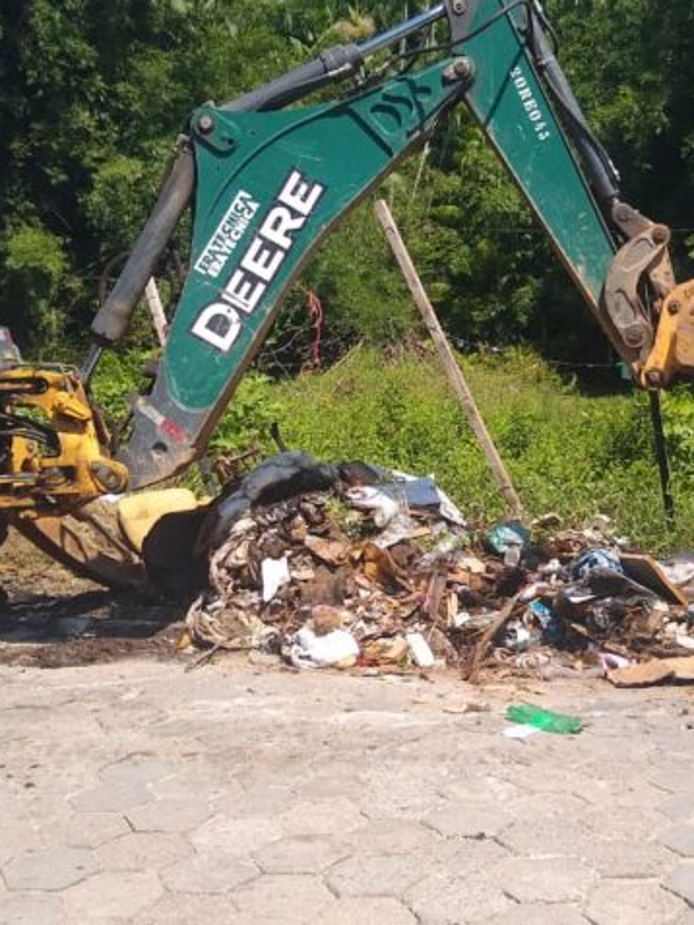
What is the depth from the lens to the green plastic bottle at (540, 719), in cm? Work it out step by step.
Edges: (506, 709), (581, 730)
Actual size across the line of sight ≈ 31.5 cm
Size in pixels = √((581 − 506)² + (730 − 709)²) = 78 px
Focal length ≈ 1270 px
Distance from the camera = focal length × actual size ÷ size in pixels = 1270 × 31.5 ÷ 78 = 512.9 cm
